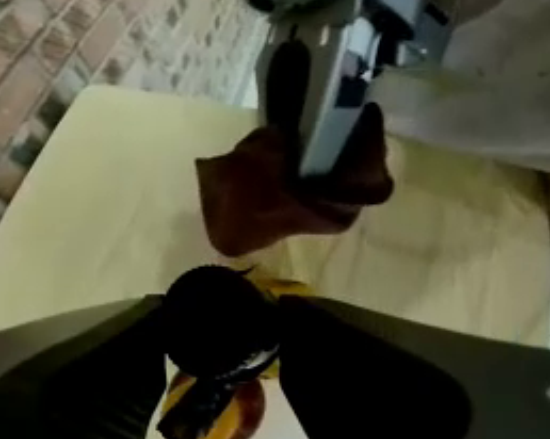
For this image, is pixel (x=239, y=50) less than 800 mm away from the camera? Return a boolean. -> false
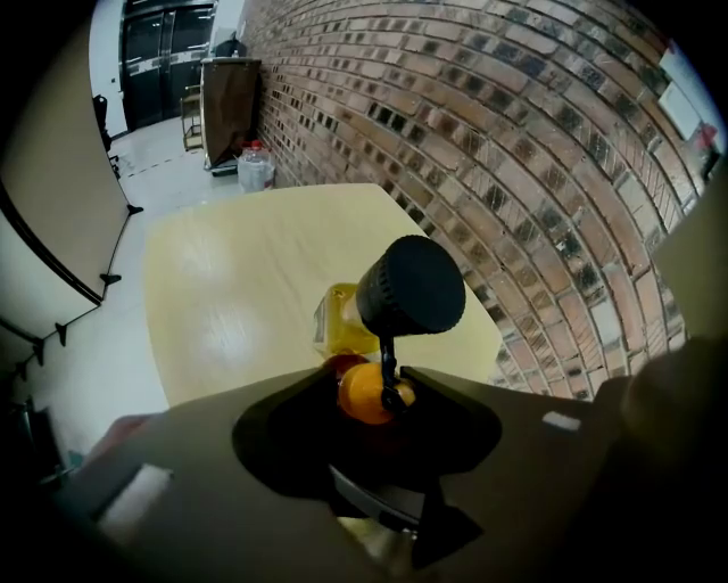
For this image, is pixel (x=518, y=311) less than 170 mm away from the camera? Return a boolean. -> false
